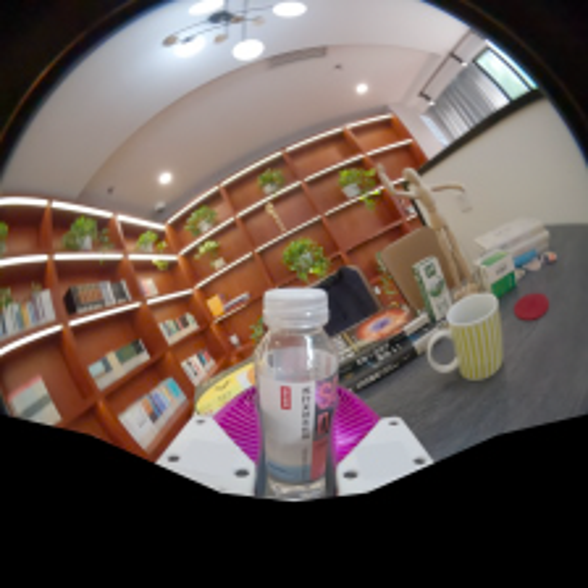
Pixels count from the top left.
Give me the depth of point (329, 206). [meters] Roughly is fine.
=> 2.4 metres
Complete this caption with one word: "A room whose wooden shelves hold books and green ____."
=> plants
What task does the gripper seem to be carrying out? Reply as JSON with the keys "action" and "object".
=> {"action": "holding or grasping", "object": "clear bottle with a white cap"}
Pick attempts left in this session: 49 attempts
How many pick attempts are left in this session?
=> There are 49 attempts left in this session.
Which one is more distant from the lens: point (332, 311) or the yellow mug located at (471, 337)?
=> Point (332, 311)
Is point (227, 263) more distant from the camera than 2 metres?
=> Yes
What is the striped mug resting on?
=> A dark grey tabletop
